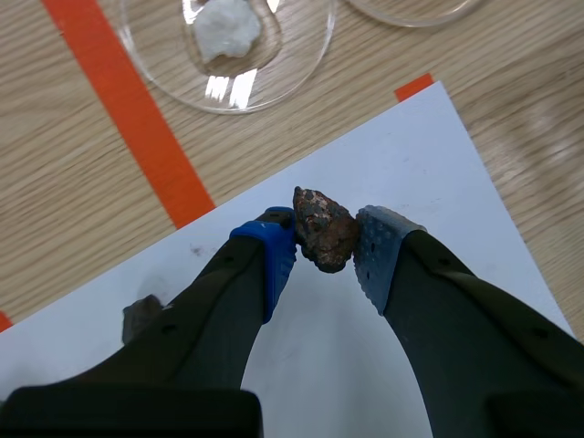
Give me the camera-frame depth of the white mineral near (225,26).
14.3 cm
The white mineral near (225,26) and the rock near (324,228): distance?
9.0 cm
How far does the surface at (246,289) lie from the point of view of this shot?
10.5 cm
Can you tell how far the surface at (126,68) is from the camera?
15.3 cm
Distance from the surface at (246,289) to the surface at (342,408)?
9.7 cm
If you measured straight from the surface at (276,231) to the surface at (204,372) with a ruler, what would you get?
5.5 cm
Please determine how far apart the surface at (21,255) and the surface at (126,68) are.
9.2 cm
